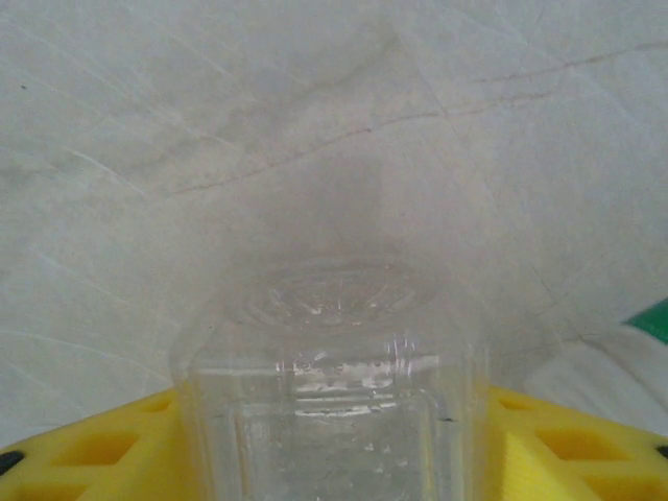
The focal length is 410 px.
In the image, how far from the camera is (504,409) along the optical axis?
0.075m

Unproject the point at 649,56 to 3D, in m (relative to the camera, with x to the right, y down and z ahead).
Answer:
(0.093, -0.056, 0.117)

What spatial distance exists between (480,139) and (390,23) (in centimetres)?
4.2

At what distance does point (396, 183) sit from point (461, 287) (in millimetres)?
39

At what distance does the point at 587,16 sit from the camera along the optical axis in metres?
0.116

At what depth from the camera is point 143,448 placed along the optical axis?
6.4cm

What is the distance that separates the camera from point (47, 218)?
125 mm

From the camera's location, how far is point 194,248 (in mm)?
127

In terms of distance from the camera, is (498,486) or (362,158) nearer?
(498,486)

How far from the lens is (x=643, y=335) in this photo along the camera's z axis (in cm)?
12.1

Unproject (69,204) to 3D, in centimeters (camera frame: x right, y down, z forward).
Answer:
(-8.0, -1.5, 12.5)

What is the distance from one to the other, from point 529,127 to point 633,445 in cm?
8.9

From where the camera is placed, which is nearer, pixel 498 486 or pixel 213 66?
pixel 498 486

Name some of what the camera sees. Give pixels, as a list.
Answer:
- clear bottle (329,407)

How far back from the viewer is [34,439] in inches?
2.64

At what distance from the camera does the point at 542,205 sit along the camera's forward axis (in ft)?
0.407

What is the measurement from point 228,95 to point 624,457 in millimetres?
122
